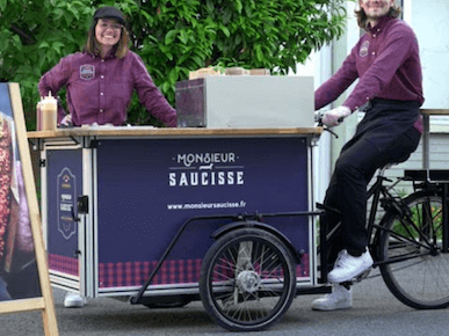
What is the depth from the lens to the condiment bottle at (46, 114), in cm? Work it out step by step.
Edge pixels: (49, 92), (49, 130)
Physical span parallel to the image plane ~ 22.7 cm
Span in pixels = 130 - 92 = 38 px
Focal length ~ 1310 px
Distance from the camera = focal length * physical span / span in pixels = 1310 * 22.7 / 38 = 782.6 cm
